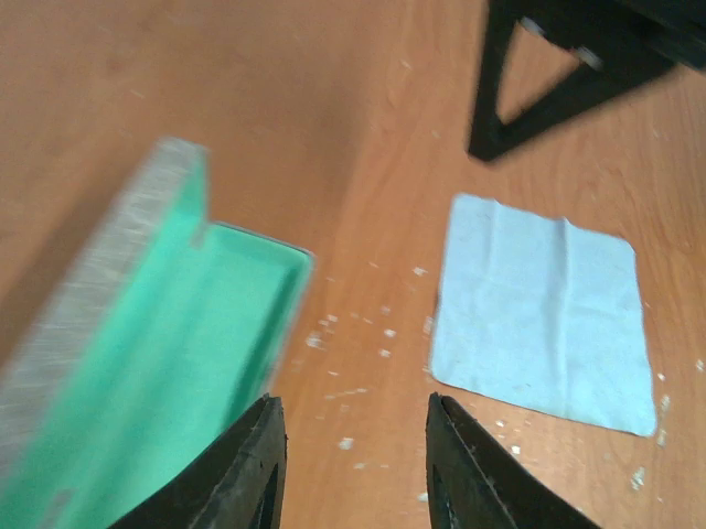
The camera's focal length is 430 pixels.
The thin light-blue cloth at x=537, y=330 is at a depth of 10 inches.
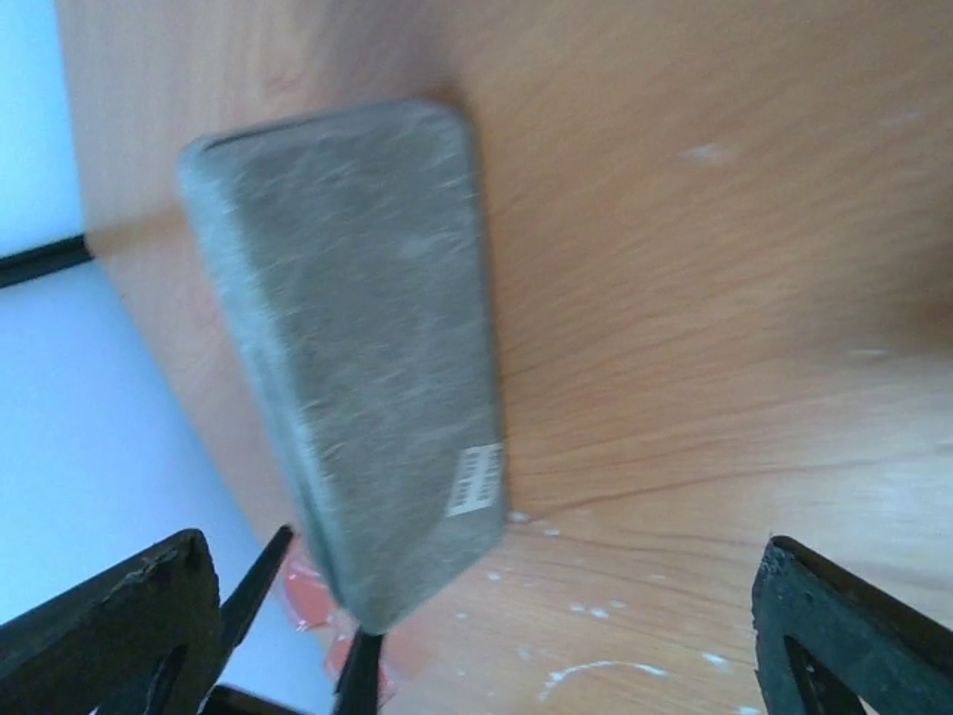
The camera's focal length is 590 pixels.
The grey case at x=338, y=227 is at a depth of 5 inches.
